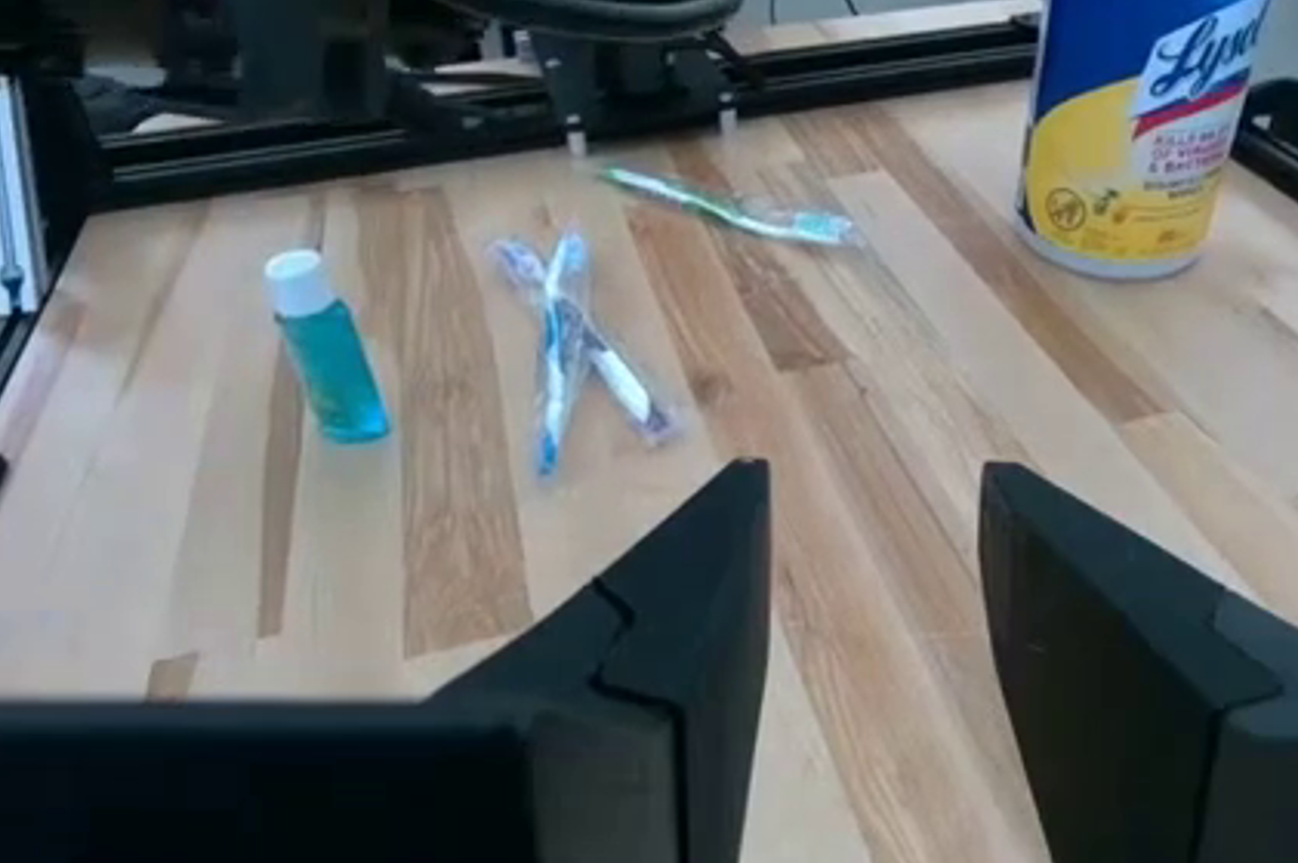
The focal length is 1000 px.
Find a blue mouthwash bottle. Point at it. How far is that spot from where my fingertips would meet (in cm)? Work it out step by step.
Where the fingertips would meet: at (878, 504), depth ≈ 10.9 cm
Blue mouthwash bottle: at (309, 312), depth ≈ 41.4 cm
Ahead = object depth - fingertip depth = 41.4 - 10.9 = 30.5 cm
Right of the fingertips ≈ -20.6 cm
Down from the fingertips ≈ -2.7 cm
Total distance = sqrt(ahead^2 + right^2 + down^2) = sqrt(30.5^2 + (-20.6)^2 + (-2.7)^2) = 36.9 cm
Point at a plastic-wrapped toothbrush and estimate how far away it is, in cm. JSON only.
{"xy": [818, 229], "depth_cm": 60.0}
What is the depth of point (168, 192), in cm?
63.9
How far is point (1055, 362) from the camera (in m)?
0.496
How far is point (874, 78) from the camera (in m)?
0.754
